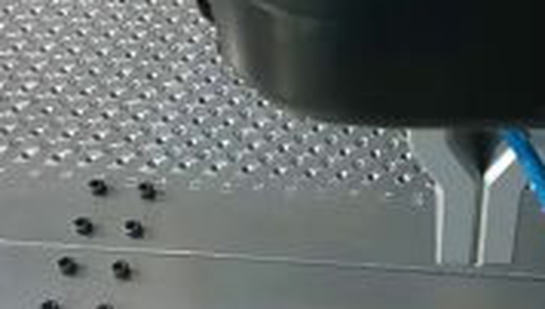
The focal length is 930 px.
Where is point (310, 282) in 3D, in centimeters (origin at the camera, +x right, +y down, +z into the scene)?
(2.2, 7.4, 53.4)

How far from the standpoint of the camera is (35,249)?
1.867 feet

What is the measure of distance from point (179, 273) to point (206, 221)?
1.58 inches

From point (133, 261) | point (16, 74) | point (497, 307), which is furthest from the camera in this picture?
point (16, 74)

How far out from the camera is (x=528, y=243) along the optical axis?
0.54 meters

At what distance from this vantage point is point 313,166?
1.952 feet

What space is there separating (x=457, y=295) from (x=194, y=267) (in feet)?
0.50

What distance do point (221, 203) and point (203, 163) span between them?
0.120 ft

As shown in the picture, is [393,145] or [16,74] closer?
[393,145]

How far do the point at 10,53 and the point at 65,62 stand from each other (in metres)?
0.04

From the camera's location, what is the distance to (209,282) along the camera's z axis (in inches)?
21.30

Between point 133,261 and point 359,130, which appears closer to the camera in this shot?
point 133,261

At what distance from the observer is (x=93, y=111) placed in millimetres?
647

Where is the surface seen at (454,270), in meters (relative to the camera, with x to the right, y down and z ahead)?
(0.105, 0.068, 0.530)

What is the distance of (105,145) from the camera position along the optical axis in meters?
0.62

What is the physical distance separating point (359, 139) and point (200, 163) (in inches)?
4.07

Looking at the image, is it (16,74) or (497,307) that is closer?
(497,307)

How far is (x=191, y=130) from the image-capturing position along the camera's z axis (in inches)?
24.68

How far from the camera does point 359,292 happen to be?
527 millimetres

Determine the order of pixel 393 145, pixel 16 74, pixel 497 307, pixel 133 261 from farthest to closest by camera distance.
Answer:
pixel 16 74 > pixel 393 145 > pixel 133 261 > pixel 497 307

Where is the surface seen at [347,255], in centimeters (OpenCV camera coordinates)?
(4.4, 5.9, 54.5)

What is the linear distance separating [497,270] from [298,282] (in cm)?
11.6

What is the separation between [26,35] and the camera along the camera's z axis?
0.71m
